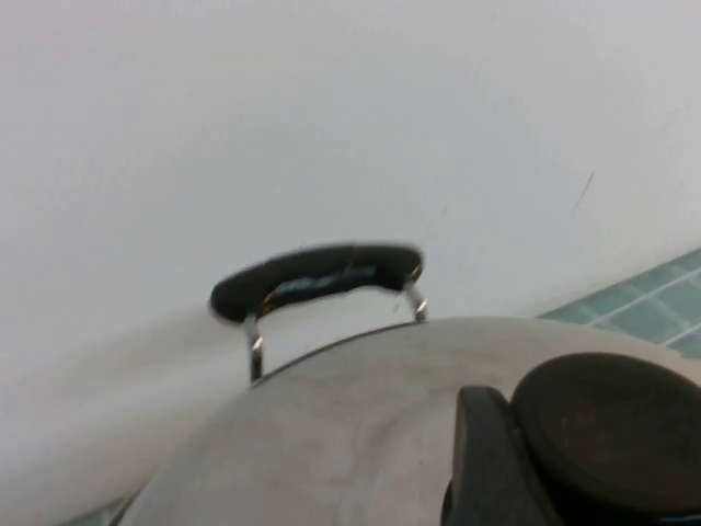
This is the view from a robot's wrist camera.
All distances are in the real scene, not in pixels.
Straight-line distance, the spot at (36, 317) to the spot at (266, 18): 0.17m.
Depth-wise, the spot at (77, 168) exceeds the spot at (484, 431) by 0.19m.
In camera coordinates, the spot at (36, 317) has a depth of 0.31m.
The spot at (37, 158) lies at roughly 0.27m from the camera.
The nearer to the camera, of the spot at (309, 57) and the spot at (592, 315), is the spot at (309, 57).
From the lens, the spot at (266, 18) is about 0.28m away.
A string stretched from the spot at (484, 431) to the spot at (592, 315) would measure 0.44m.
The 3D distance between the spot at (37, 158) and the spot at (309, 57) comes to 0.12m.
